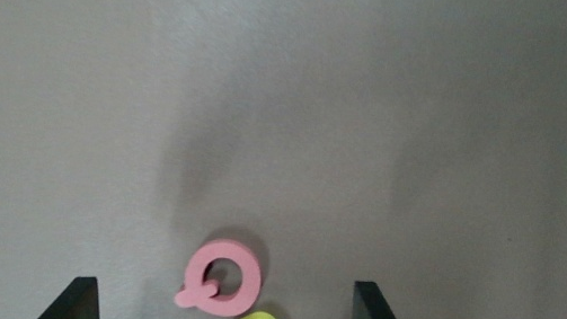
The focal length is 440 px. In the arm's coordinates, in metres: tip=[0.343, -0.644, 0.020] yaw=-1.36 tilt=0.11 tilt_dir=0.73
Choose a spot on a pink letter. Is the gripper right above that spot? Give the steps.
Pink letter: pixel (198, 293)
Going straight down, the gripper lands at: (233, 280)
Offset right in the image: about -0.014 m
Offset up in the image: about -0.004 m
Image right, in the arm's axes = (cos(yaw), sin(yaw)) = (cos(-1.36), sin(-1.36)) = (0.209, -0.978)
Image up, in the arm's axes = (-sin(yaw), cos(yaw)) = (0.978, 0.209)
Move = offset right * image right + offset up * image up = -0.014 * (0.209, -0.978) + (-0.004) * (0.978, 0.209) = (-0.007, 0.013) m
Goal = tip + move = (0.343, -0.644) + (-0.007, 0.013) = (0.336, -0.631) m
Length of the move = sqrt((-0.007)^2 + 0.013^2) = 0.015 m
Lined up (within 0.02 m)? 0.015 < 0.02, so yes
